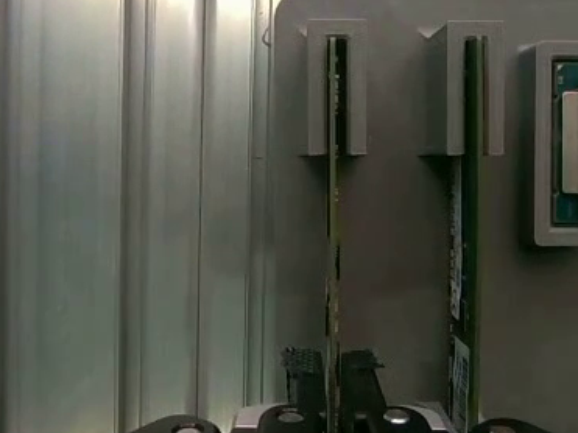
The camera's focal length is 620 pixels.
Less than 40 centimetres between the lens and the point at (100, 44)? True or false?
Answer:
true
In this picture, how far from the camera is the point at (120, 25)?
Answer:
18.4 centimetres
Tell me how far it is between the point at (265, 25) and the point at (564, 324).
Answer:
12.9 centimetres
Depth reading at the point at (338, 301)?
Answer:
18.2 centimetres
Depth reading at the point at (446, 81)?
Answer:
15.9 centimetres
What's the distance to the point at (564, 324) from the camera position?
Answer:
18.5 centimetres
